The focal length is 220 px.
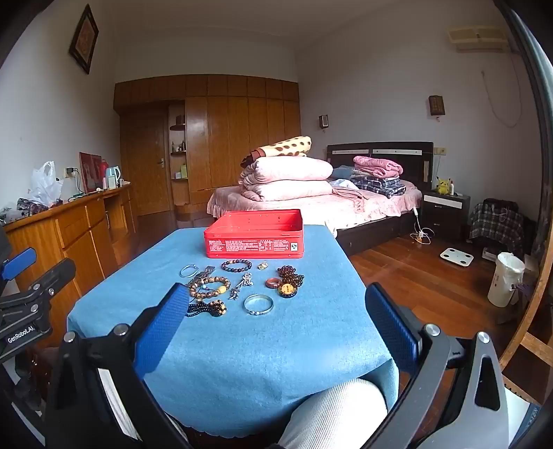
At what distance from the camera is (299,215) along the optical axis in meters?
0.649

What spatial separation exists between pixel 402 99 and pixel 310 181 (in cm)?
192.3

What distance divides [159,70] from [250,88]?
1.770 meters

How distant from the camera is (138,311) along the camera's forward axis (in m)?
0.300

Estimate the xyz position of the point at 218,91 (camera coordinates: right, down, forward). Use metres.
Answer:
(-1.044, -2.365, 3.198)

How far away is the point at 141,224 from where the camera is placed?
116.81 inches

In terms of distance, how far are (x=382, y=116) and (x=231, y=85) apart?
8.690 ft

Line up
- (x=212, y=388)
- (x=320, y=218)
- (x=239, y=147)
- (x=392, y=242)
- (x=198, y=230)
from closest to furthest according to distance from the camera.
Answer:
1. (x=212, y=388)
2. (x=198, y=230)
3. (x=320, y=218)
4. (x=392, y=242)
5. (x=239, y=147)

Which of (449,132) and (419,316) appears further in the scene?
(449,132)

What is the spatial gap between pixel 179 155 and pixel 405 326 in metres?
3.992

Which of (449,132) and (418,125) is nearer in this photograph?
(449,132)

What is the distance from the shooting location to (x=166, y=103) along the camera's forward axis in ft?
9.868

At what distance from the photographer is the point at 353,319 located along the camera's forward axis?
281mm

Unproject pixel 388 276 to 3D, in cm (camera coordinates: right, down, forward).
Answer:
(75.5, 34.7, 127.5)

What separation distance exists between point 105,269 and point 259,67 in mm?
4168

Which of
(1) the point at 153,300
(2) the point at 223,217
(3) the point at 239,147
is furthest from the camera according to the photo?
(3) the point at 239,147

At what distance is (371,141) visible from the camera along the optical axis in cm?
268.8

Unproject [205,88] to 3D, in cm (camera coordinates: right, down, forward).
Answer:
(-125.4, -240.1, 308.1)

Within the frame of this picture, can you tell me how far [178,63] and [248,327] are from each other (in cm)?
423.6

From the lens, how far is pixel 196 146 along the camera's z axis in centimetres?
330.7

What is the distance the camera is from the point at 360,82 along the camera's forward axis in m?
2.550

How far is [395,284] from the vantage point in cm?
117.7
